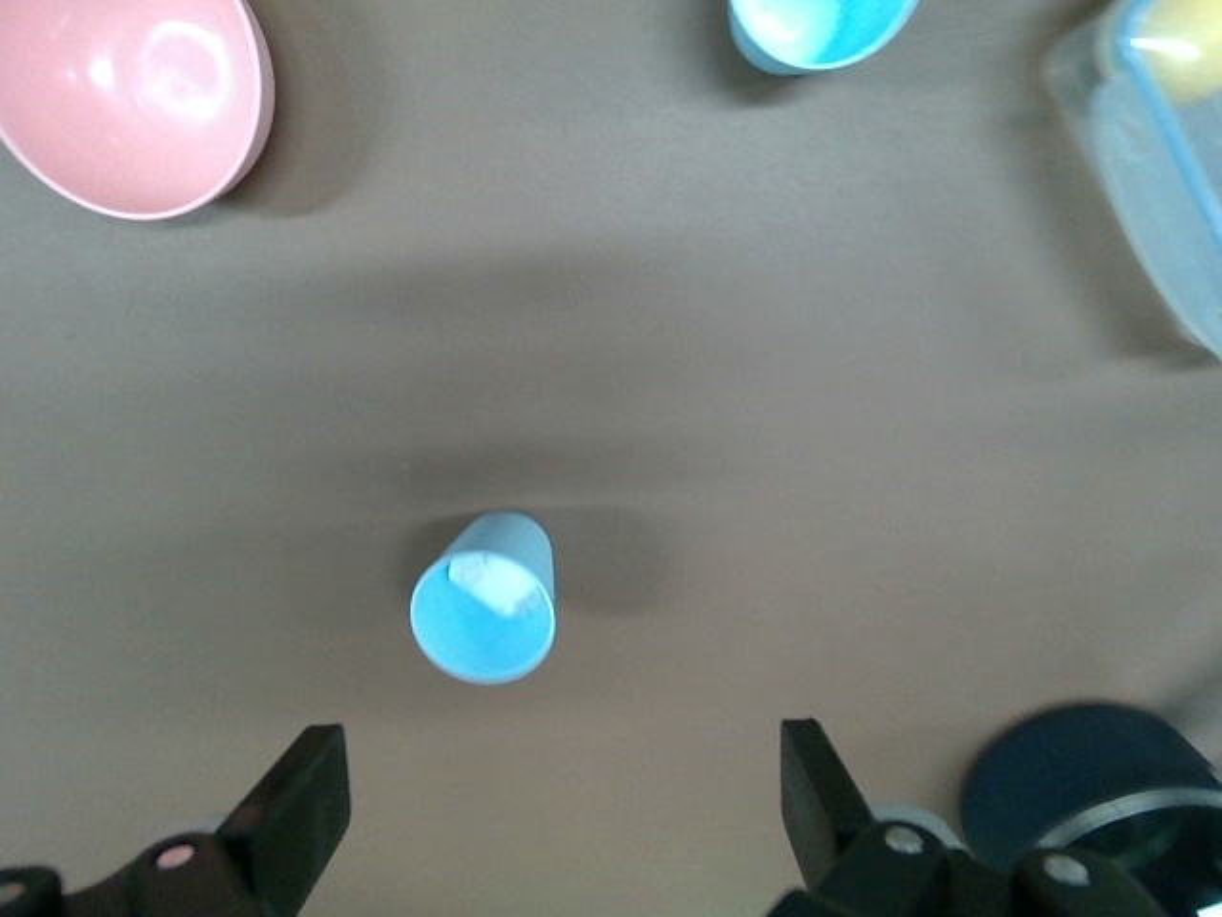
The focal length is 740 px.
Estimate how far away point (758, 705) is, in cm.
49.7
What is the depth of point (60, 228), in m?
0.408
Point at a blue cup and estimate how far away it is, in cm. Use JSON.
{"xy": [485, 600], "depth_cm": 44.8}
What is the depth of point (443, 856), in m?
0.554
